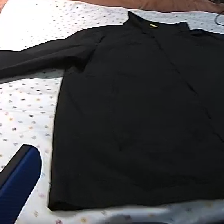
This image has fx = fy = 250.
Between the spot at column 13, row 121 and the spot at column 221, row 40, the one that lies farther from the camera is the spot at column 221, row 40.
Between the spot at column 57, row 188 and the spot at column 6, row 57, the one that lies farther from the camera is the spot at column 6, row 57.
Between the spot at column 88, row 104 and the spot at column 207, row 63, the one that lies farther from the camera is the spot at column 207, row 63.
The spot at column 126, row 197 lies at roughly 30 cm from the camera.
